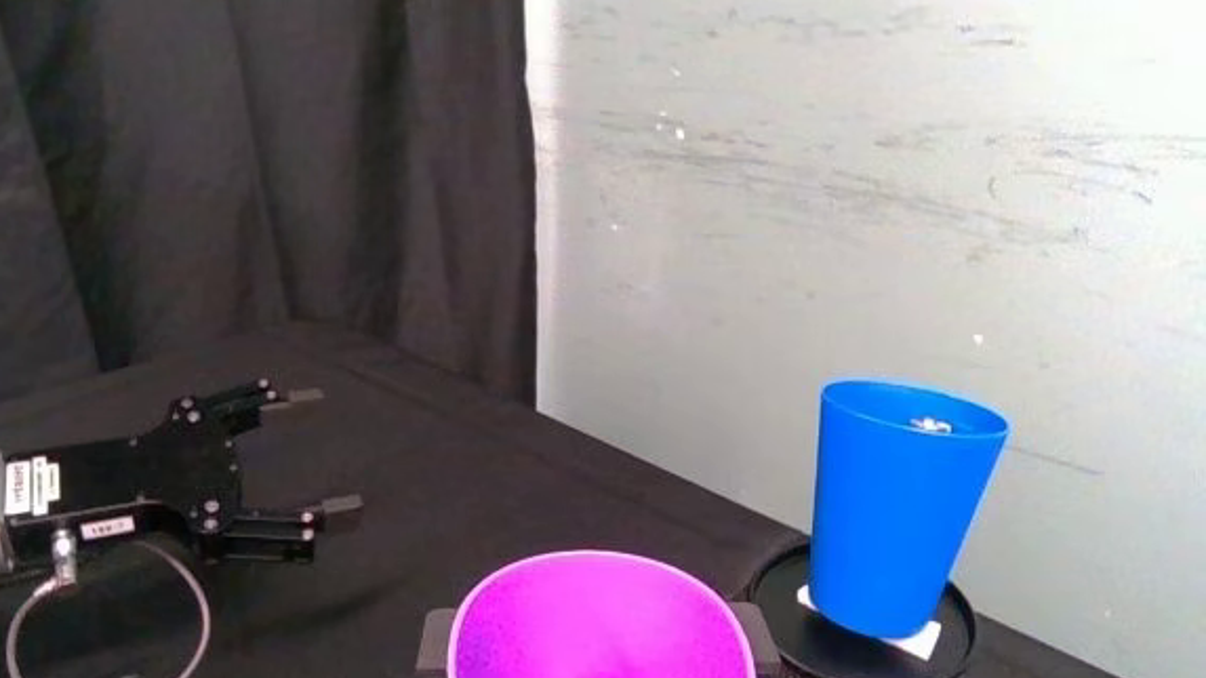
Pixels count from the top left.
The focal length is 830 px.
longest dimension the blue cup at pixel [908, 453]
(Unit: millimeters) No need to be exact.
96 mm
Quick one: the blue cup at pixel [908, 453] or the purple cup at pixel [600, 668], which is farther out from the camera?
The blue cup
